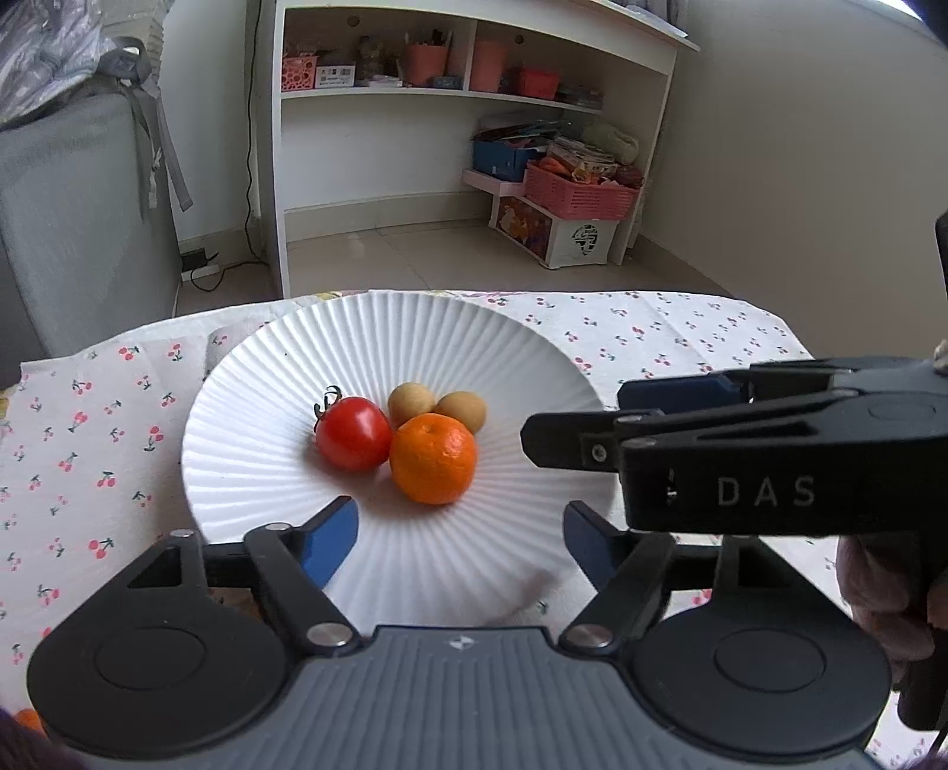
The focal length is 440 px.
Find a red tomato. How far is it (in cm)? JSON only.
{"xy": [354, 431], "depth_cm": 21.0}
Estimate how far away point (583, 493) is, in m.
0.194
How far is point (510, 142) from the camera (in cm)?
109.1
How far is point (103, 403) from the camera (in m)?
0.236
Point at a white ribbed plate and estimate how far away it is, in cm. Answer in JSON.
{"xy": [475, 560], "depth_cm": 17.7}
